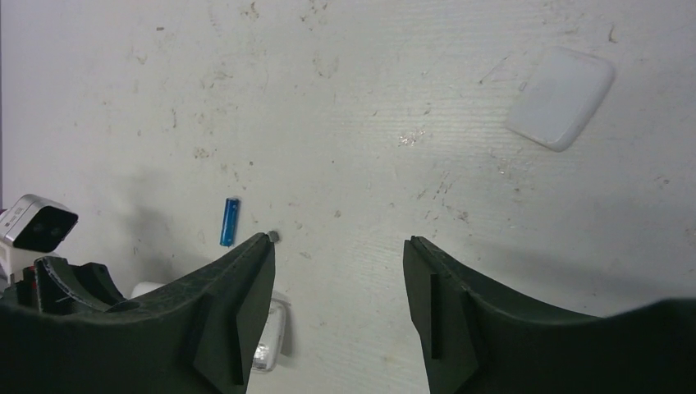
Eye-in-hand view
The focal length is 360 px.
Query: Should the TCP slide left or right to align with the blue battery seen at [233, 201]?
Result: left
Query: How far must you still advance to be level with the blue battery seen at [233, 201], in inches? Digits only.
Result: 4.5
